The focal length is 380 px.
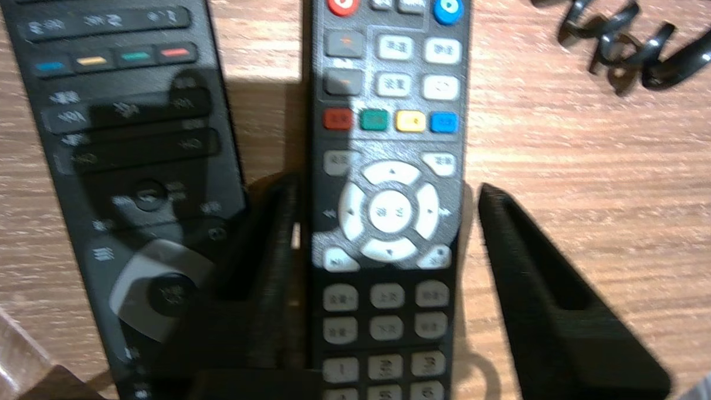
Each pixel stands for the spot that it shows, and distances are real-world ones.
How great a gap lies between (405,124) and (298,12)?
0.160 feet

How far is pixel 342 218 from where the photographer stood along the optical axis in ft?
0.374

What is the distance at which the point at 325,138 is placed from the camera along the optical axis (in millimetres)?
110

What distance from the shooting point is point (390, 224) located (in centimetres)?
11.7

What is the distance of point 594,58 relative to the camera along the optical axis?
0.135 m

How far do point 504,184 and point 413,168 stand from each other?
4.3 cm

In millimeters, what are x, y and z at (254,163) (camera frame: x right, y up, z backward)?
(-32, 12, -122)

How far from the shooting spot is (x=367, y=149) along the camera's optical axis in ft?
0.370

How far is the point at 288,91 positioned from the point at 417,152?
0.045 metres

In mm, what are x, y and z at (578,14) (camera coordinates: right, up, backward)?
(76, 64, -129)

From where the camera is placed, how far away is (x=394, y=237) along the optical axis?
0.385 feet

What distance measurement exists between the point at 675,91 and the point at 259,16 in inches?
6.12

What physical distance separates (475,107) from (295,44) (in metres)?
0.063

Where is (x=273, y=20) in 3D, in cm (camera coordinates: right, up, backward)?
(-2.5, 5.5, -11.7)

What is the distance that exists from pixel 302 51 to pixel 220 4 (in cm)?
2.7

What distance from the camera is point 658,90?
0.463 ft

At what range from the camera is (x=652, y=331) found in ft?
0.529

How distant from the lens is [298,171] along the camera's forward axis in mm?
124
